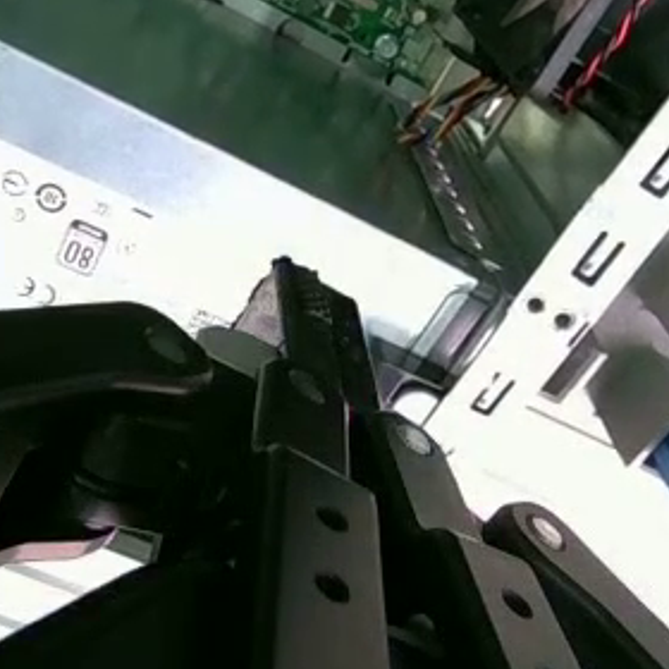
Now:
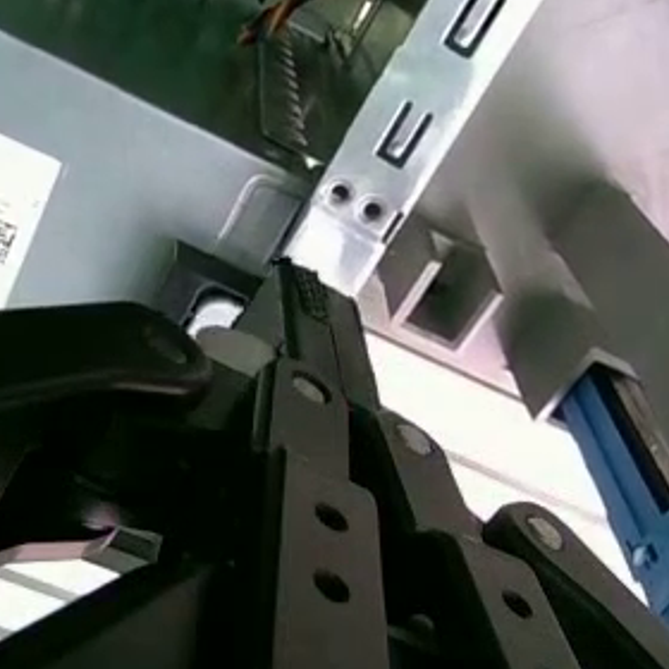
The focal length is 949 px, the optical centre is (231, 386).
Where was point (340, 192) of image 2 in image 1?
[535, 303]
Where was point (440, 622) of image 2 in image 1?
on the gripper
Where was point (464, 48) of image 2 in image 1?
[658, 190]
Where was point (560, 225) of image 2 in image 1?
[654, 287]
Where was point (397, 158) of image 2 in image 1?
[589, 277]
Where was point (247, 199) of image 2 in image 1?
[444, 304]
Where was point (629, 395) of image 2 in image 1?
out of view
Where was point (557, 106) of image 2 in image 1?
hidden
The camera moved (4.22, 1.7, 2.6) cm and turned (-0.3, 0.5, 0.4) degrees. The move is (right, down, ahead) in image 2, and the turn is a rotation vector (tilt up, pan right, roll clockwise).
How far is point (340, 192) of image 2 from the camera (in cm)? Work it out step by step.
Same point in image 1: (535, 303)
Lens distortion: small
Corrected for the turn = (535, 303) rotated by (0.3, -0.5, -0.4) degrees = (525, 296)
Disparity in x = 525 − 340 = 185 px
Pixels from centre = 525 − 231 = 294 px
Depth = (focal length × move right − pixels from centre × move ahead) ÷ disparity = (949 × 4.22 − 294 × 2.6) ÷ 185 = (4004.78 − 764.4) ÷ 185 = 3240.38 ÷ 185 = 17.5 cm
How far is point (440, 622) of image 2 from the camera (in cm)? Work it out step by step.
Same point in image 1: it moves with the camera, so can't triangulate
Depth by eye ≈ 9.6 cm
